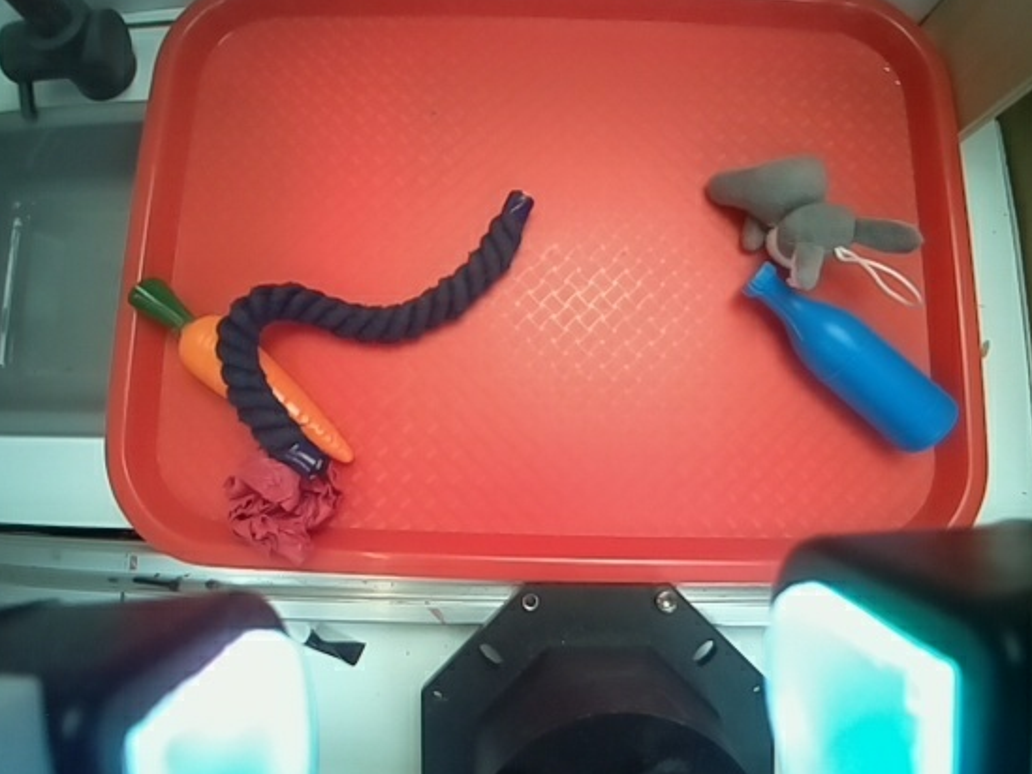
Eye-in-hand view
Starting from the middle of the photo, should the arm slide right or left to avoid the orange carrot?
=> right
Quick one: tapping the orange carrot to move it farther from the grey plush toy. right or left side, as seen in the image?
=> right
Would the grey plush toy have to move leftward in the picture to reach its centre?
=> yes
